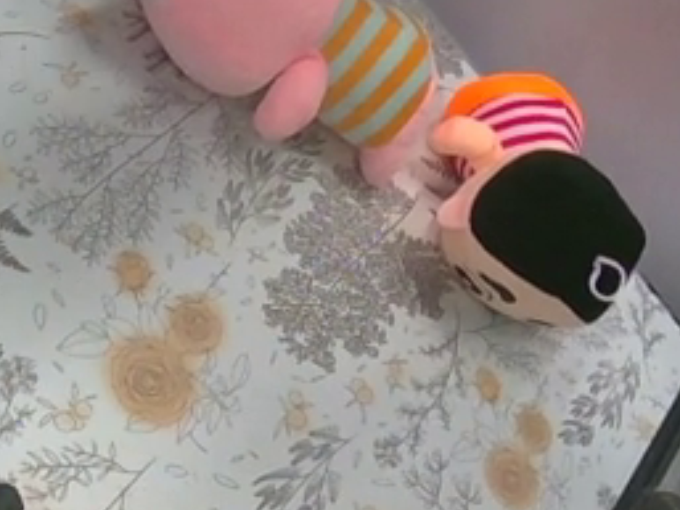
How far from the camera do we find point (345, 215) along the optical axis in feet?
1.953

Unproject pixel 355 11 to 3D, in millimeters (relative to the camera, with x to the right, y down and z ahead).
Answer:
(8, -127, 571)

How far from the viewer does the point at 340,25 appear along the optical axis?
563 mm

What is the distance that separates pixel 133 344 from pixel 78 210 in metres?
0.071

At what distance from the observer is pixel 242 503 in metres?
0.466

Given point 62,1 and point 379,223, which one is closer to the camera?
point 62,1

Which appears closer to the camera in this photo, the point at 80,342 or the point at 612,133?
the point at 80,342

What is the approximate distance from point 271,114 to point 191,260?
91mm

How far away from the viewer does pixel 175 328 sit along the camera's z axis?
0.491 metres

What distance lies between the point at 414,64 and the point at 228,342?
186 mm

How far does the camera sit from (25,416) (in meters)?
0.427

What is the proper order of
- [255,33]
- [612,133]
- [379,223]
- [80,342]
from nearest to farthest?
[80,342] → [255,33] → [379,223] → [612,133]

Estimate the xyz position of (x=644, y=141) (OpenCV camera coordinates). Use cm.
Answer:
(21.5, -7.9, 75.0)

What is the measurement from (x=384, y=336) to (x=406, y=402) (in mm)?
39

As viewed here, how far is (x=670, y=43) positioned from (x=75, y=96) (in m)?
0.399

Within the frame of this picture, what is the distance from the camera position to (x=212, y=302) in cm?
51.2

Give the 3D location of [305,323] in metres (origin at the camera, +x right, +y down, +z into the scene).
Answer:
(-0.018, 0.036, 0.541)

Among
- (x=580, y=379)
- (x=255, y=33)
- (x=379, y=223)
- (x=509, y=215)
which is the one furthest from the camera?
(x=580, y=379)

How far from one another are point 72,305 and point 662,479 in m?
0.396

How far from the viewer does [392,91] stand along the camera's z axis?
22.47 inches

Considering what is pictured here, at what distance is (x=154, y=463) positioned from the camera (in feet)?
1.476

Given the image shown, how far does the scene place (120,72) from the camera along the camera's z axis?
549 millimetres
